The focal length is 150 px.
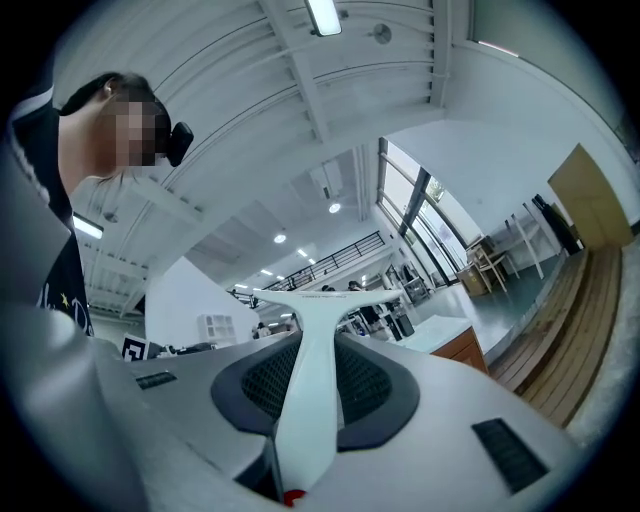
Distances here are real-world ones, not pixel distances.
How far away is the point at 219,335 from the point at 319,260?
5.288 meters

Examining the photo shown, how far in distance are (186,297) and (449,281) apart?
7119 millimetres

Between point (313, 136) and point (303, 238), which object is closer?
point (313, 136)

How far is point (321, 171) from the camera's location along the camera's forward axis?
4.765 m

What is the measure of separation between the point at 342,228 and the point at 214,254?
671.4cm

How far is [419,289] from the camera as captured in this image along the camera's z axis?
14.226 ft

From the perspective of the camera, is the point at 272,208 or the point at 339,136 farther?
the point at 272,208

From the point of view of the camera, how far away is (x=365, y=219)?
24.158ft

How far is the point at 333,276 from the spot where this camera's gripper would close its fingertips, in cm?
680.5

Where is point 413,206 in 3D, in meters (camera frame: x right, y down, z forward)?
(2.691, -1.381, 3.874)

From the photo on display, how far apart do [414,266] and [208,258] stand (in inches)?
364.84

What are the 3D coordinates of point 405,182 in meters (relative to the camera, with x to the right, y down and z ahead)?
(2.454, -2.076, 3.799)

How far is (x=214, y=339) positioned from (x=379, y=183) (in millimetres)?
7126

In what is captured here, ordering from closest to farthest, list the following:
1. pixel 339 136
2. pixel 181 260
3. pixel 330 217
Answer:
pixel 339 136 < pixel 181 260 < pixel 330 217

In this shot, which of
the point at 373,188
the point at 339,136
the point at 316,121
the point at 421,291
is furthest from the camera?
the point at 373,188

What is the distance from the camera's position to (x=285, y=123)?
1247 mm

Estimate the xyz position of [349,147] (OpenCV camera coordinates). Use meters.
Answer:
(0.333, -1.246, 1.531)

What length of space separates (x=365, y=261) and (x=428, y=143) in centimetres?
518.1

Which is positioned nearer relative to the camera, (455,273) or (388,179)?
(455,273)

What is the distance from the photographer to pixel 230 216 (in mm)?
1709

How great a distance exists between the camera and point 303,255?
7.574 m

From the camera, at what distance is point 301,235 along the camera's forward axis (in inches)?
300.43

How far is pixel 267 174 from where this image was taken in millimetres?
1555

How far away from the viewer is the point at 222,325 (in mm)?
3333

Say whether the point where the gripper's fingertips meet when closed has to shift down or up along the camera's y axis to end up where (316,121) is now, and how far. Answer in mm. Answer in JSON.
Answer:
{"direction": "up", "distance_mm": 1360}

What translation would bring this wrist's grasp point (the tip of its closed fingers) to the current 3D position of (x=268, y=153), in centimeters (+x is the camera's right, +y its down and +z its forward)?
(-58.2, -118.2, 135.1)

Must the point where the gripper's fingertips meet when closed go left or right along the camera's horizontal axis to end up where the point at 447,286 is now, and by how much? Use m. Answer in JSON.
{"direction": "right", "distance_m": 3.905}
